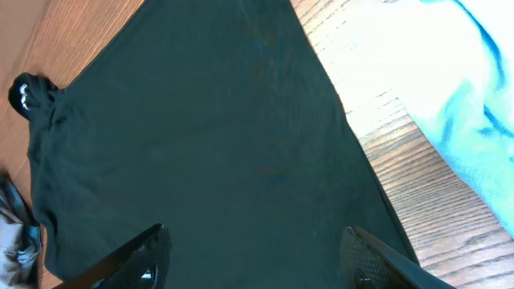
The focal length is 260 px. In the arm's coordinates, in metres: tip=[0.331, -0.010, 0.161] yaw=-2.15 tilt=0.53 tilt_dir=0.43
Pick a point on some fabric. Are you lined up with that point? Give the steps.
Fabric: pixel (193, 140)
Spot straight below the gripper: (335, 155)
Offset right in the image ≈ -0.172 m
Offset up in the image ≈ 0.003 m
Image right, in the arm's axes = (cos(yaw), sin(yaw)) = (cos(-2.15), sin(-2.15)) = (-0.547, -0.837)
Image up, in the arm's axes = (-sin(yaw), cos(yaw)) = (0.837, -0.547)
Move = offset right × image right + offset up × image up = -0.172 × (-0.547, -0.837) + 0.003 × (0.837, -0.547) = (0.097, 0.142) m
Goal = tip + move = (0.331, -0.010) + (0.097, 0.142) = (0.428, 0.132) m
Length of the move = √(0.097² + 0.142²) = 0.172 m
Lined up (within 0.02 m)? 0.172 ≥ 0.02, so no
